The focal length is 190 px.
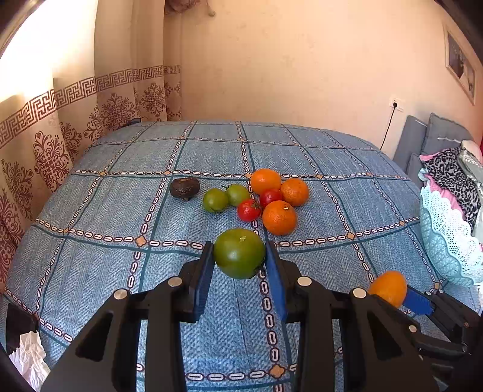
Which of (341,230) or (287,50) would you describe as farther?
(287,50)

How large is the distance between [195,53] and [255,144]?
875 mm

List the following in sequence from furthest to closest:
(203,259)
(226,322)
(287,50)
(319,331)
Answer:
(287,50)
(226,322)
(203,259)
(319,331)

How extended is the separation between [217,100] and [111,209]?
998 mm

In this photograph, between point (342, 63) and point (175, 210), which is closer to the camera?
point (175, 210)

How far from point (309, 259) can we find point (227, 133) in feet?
1.092

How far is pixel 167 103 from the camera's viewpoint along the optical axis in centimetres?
91.5

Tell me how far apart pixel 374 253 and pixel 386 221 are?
0.266ft

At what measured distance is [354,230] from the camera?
0.214 metres

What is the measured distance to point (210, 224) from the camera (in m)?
0.211

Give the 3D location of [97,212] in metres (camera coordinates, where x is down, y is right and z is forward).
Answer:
(0.019, -0.192, 0.197)

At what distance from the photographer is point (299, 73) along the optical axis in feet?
2.872

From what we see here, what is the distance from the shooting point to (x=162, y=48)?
19.59 inches

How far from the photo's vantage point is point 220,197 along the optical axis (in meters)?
0.214

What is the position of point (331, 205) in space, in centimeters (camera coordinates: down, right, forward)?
(0.9, 13.4, 24.7)

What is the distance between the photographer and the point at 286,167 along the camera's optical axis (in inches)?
12.35

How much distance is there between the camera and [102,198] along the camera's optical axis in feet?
0.720
